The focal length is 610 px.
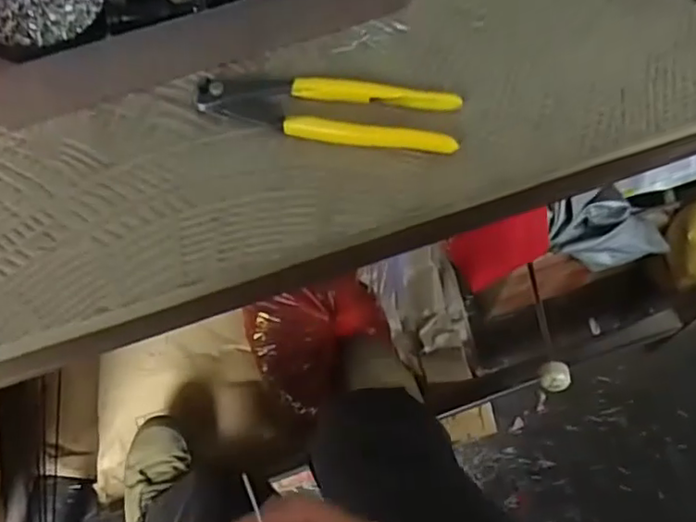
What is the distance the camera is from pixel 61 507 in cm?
104.8

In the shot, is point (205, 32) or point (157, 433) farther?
point (157, 433)

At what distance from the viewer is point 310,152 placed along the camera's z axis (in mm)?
370

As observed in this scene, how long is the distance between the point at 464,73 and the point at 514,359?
83.9 centimetres

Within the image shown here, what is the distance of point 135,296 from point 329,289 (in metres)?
0.73

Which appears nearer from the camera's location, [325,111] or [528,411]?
[325,111]

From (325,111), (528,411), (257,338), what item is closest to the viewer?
(325,111)

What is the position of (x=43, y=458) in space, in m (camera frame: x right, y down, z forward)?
(-0.505, 0.328, 0.999)

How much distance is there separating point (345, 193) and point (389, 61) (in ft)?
0.39

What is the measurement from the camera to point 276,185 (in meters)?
0.36

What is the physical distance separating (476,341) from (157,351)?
0.60 m

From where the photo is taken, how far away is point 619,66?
41.5cm

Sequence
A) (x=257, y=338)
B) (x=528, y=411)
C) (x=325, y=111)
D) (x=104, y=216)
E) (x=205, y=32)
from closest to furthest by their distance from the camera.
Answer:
(x=104, y=216)
(x=325, y=111)
(x=205, y=32)
(x=257, y=338)
(x=528, y=411)

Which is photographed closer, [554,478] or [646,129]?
[646,129]

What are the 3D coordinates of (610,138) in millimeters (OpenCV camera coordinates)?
(163, -76, 381)

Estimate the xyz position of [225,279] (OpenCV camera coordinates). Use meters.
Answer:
(-0.067, 0.010, 0.332)

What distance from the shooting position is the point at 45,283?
32.7 centimetres

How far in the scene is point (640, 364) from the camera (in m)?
1.15

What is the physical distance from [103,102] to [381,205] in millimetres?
199

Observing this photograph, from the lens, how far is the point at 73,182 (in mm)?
364

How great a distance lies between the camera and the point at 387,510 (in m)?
0.57

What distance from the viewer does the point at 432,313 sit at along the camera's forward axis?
3.816ft

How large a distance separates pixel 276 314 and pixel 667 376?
2.402 ft
